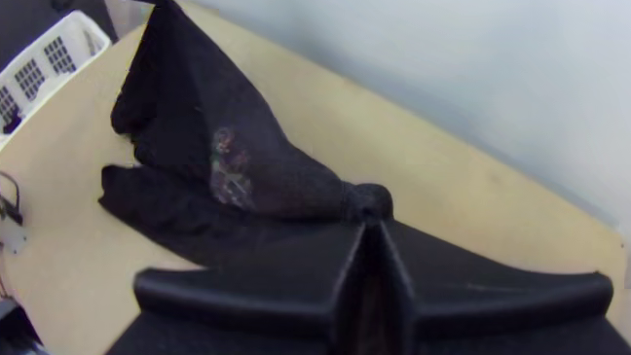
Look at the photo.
So how far away from us is the shirt at (367, 201) in this picture, in centimeters?
10.0cm
i need the depth for the point at (609, 97)
I need it in centimeters.
34.8cm
For my depth test, please say which of the point at (514, 215) and the point at (569, 58) is the farther object.
the point at (514, 215)
hey which is further back, the point at (491, 68) or the point at (385, 129)
the point at (385, 129)
For this image, determine the depth of the point at (590, 75). I need it in centimeters.
34.8cm
Does the gap between the lens and the point at (210, 254) exceed 28cm?
yes
How far is the shirt at (367, 201) away from the point at (590, 75), in centimeters?
47.8cm
